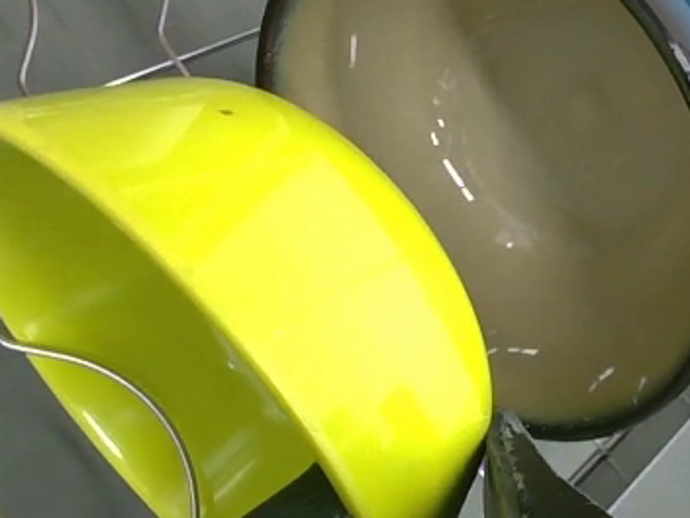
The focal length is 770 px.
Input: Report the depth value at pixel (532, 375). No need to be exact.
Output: 183 millimetres
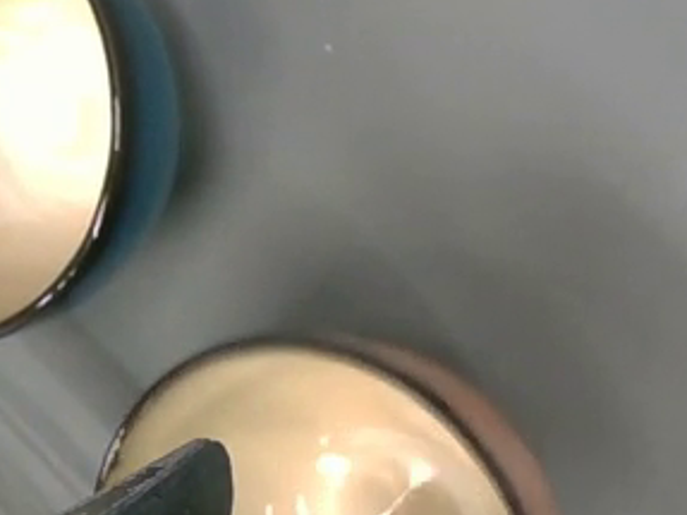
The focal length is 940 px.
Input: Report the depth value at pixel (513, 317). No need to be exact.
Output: 268 millimetres
